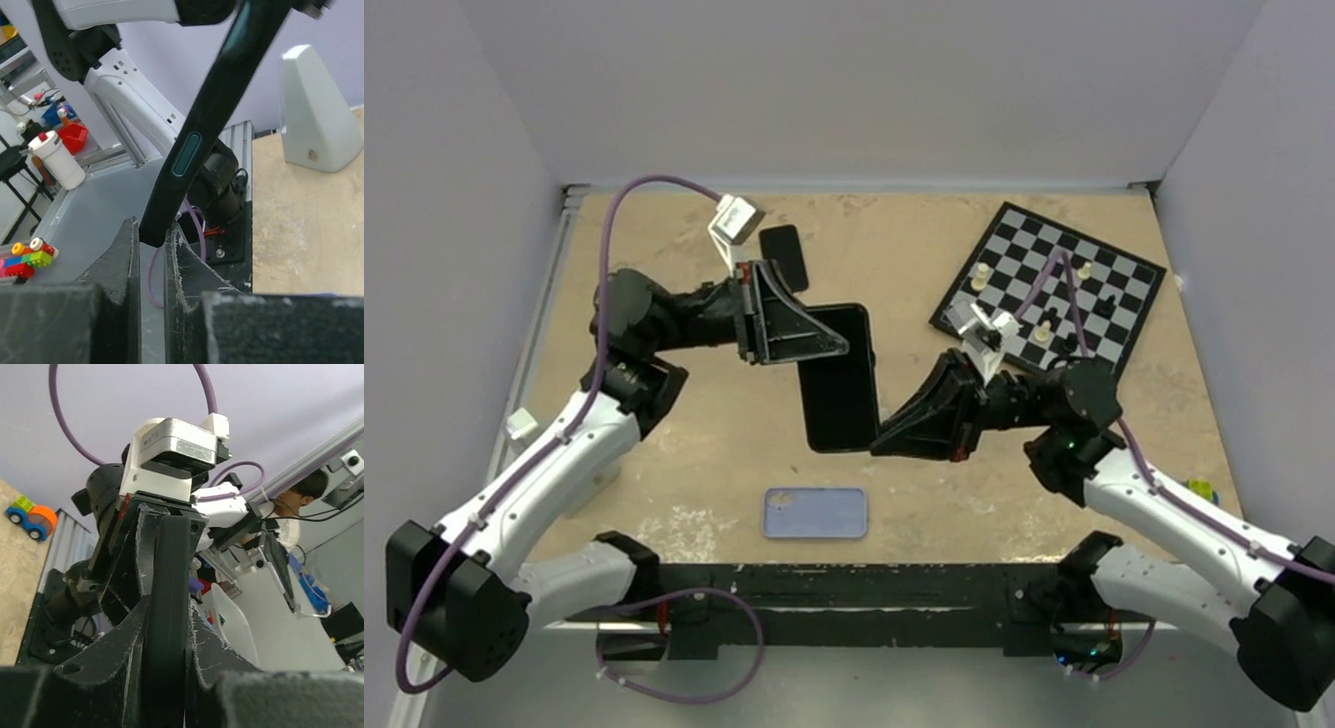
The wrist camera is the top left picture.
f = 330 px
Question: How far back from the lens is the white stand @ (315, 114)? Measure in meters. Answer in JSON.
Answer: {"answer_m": 0.517}

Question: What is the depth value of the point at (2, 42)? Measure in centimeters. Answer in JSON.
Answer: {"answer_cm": 308.3}

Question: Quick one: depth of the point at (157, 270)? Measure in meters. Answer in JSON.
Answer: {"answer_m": 0.088}

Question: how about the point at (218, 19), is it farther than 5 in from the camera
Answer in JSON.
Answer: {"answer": true}

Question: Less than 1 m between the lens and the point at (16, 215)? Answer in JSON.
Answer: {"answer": false}

